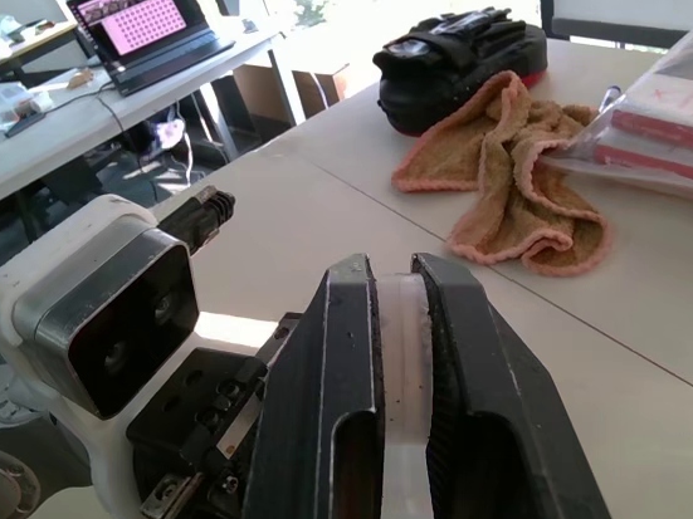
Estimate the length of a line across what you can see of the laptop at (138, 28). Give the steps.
Real span ≈ 33.3 cm
Edges: (95, 50), (197, 1)
Span in the image = √((197 - 95)² + (50 - 1)²) = 113 px
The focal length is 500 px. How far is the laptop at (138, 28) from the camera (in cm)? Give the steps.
Distance = focal length · real span / span in the image = 500 · 33.3 / 113 = 147.3 cm
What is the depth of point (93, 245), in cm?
12.1
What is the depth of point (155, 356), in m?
0.131
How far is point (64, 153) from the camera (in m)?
1.152
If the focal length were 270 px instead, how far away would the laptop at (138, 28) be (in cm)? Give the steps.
Distance = focal length · real span / span in the image = 270 · 33.3 / 113 = 79.6 cm
